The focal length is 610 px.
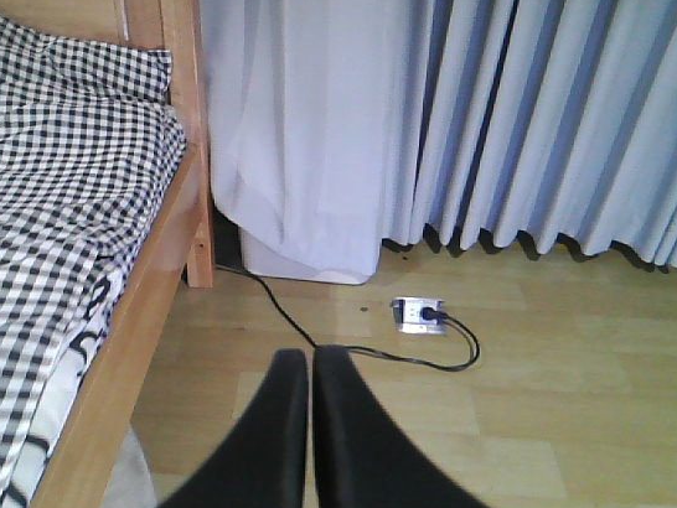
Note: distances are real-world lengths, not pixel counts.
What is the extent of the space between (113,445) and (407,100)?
98.7cm

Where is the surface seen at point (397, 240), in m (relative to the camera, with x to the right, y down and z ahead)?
(0.161, -0.035, 1.690)

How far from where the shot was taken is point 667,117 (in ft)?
4.895

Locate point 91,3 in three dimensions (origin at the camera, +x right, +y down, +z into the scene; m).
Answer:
(-0.468, -0.476, 1.140)

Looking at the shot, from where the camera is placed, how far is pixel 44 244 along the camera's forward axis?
71.2 centimetres

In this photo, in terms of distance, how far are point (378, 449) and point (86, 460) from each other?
2.539 feet

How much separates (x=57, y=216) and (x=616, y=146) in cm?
130.0

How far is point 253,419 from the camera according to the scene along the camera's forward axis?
9.2 centimetres

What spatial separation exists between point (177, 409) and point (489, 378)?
2.191 ft

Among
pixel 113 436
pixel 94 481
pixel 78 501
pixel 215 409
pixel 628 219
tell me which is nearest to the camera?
pixel 78 501

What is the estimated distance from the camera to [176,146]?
1.177 m

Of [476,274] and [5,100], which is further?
[476,274]

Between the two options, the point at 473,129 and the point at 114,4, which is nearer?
the point at 114,4

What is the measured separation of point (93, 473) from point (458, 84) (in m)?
1.109

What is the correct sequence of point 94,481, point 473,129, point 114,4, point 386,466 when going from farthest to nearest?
point 473,129 → point 114,4 → point 94,481 → point 386,466

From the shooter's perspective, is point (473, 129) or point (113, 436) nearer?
point (113, 436)

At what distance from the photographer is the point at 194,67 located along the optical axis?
1.206 meters

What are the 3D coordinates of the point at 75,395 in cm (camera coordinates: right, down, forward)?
(-29.2, 15.8, 67.8)

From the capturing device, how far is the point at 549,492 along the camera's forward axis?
1.153m

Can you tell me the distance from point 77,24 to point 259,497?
1.288 m

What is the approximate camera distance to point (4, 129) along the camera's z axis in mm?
987

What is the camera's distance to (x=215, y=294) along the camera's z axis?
153.0 cm

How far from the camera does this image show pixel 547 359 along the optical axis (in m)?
1.449
